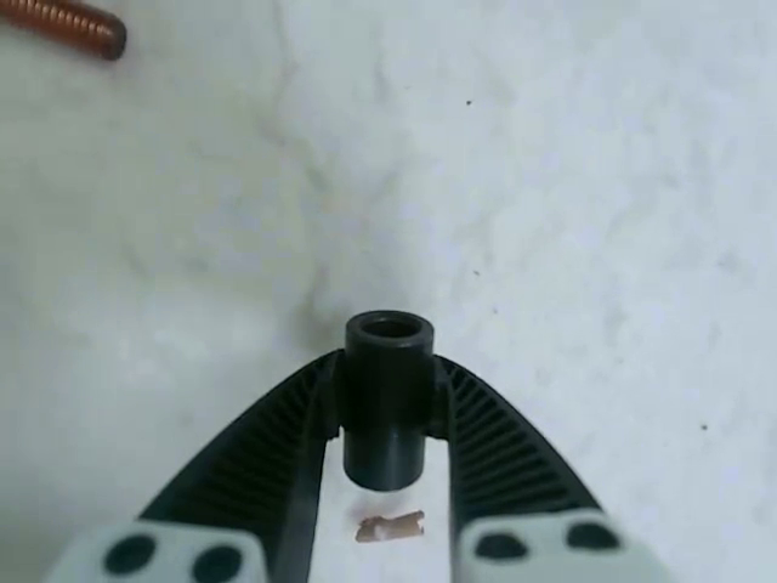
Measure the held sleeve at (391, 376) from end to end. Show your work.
Real size ~ 4.1 cm
Opposite edges: (388, 491), (393, 311)
Size in pixels = sqrt((393 - 388)**2 + (491 - 311)**2) = 180 px
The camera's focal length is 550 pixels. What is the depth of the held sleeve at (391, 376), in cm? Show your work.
Depth = focal length * real size / size in pixels = 550 * 4.1 / 180 = 12.5 cm
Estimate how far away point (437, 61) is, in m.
0.123
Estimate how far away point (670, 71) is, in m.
0.125
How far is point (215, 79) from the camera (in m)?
0.122
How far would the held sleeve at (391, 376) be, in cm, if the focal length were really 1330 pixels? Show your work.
Depth = focal length * real size / size in pixels = 1330 * 4.1 / 180 = 30.3 cm
